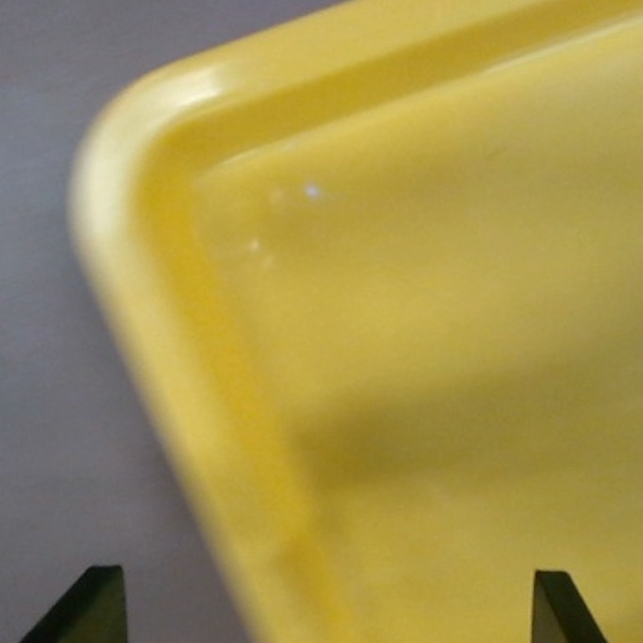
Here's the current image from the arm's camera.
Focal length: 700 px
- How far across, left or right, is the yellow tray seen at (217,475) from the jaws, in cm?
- Left by 3.5 cm
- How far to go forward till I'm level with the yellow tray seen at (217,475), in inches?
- 1.3 in
